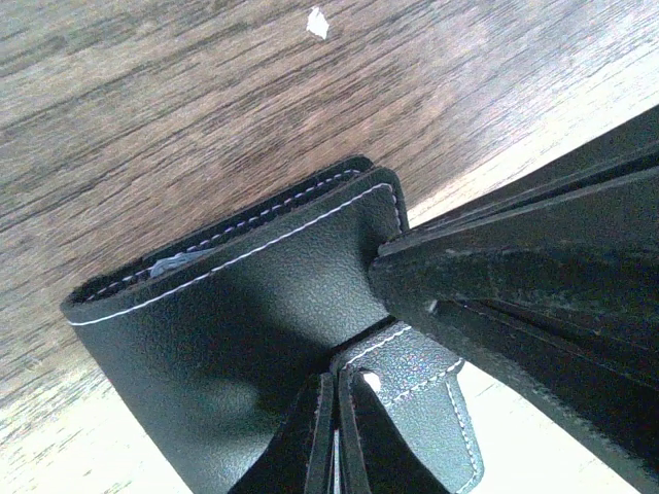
Which of the surface at x=535, y=129 and the surface at x=0, y=203 is at the front, depth-wise? Answer: The surface at x=0, y=203.
Of the surface at x=179, y=21 and the surface at x=412, y=400, which sits deeper in the scene? Answer: The surface at x=412, y=400.
Judging from the image, how far is the surface at x=358, y=389 from the surface at x=535, y=129? Answer: 4 inches.
